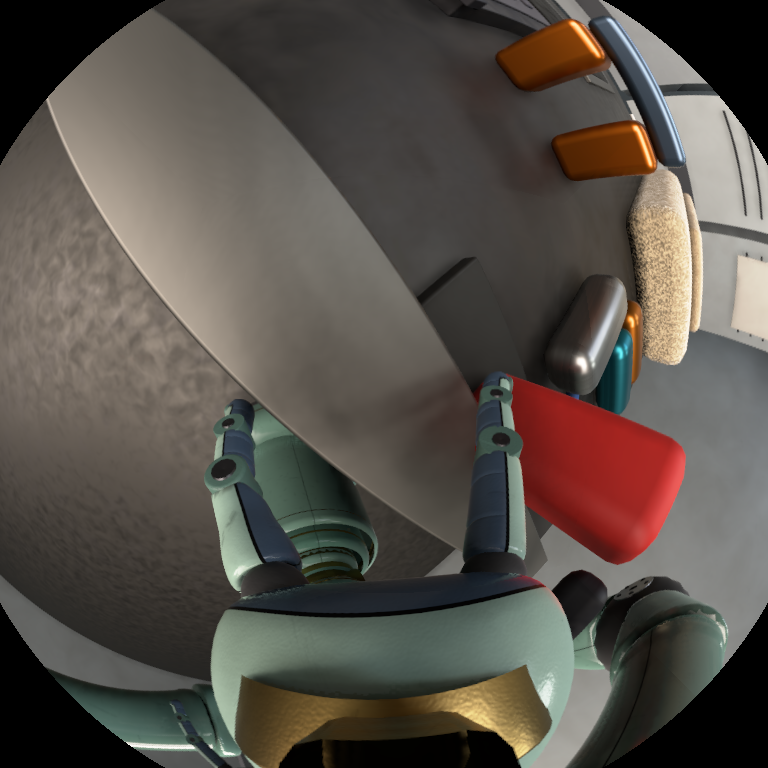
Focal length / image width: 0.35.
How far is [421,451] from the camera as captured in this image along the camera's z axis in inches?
4.11

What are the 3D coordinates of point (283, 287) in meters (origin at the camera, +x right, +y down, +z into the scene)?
(-0.027, -0.026, 0.066)

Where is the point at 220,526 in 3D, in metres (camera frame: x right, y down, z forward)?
(-0.034, 0.030, 0.043)

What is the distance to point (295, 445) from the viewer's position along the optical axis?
0.655 meters

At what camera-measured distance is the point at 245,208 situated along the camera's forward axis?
0.054m

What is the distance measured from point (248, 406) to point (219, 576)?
4.767 feet

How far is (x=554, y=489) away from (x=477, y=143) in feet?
0.651

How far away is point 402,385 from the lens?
9.1 centimetres

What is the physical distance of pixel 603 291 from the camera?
16.5cm

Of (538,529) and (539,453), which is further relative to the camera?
(538,529)

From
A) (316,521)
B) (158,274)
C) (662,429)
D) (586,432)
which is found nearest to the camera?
(158,274)

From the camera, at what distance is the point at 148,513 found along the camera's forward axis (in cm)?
68.4

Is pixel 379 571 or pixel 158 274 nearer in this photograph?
pixel 158 274

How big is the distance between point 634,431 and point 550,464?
0.124 feet

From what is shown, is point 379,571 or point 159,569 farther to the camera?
point 379,571

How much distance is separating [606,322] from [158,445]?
1116 millimetres

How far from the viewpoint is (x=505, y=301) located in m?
0.158

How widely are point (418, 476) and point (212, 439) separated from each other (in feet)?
2.949

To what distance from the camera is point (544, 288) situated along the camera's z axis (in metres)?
0.174

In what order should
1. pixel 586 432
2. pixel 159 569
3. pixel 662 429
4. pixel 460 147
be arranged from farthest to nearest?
1. pixel 662 429
2. pixel 159 569
3. pixel 460 147
4. pixel 586 432

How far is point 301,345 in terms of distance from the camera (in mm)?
73

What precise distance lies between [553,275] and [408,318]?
17.5cm

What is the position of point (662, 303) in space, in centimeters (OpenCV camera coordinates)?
(46.5, -13.5, 25.4)
